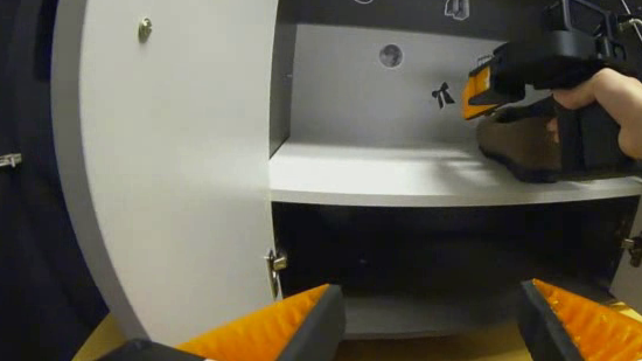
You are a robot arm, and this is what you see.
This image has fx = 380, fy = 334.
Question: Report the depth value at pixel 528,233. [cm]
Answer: About 62.4 centimeters.

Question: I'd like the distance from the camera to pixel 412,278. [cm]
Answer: About 51.8 centimeters.

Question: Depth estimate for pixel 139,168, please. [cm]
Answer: About 14.9 centimeters.

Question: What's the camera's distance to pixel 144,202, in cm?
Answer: About 15.3 centimeters.

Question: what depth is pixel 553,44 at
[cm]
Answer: About 22.2 centimeters.

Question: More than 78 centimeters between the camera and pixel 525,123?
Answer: No.

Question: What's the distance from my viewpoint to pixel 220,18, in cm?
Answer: About 20.4 centimeters.

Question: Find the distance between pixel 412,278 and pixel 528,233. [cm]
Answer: About 28.0 centimeters.

